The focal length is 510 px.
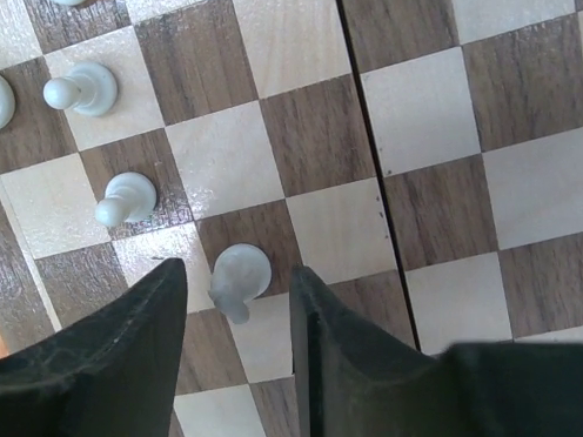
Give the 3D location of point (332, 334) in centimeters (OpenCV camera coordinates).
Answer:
(0.7, 2.0, 8.9)

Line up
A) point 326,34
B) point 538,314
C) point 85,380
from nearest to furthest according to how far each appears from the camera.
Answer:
1. point 85,380
2. point 326,34
3. point 538,314

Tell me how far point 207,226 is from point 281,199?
25 millimetres

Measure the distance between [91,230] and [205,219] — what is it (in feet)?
0.128

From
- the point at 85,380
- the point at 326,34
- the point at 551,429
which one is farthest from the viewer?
the point at 326,34

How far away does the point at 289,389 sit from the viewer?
175mm

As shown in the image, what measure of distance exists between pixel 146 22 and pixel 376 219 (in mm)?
89

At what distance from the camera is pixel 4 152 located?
0.511ft

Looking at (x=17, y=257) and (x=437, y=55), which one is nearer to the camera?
(x=437, y=55)

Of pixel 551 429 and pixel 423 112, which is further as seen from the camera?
pixel 423 112

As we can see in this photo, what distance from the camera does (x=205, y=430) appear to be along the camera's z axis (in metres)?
0.182

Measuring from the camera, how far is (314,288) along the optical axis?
0.385ft

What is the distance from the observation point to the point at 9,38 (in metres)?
0.145

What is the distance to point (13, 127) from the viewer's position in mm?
153

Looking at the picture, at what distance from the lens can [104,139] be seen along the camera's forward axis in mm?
153

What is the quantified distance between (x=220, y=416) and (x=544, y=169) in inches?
5.24

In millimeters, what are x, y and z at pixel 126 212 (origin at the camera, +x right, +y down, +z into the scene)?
(-47, -2, 140)

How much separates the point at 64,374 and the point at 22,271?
0.119m

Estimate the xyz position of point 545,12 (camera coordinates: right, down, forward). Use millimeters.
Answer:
(67, -54, 137)

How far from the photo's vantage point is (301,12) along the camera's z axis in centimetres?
13.9

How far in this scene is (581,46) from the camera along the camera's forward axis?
0.455ft

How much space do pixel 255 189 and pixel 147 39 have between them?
2.14 inches

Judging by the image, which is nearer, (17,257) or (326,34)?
(326,34)
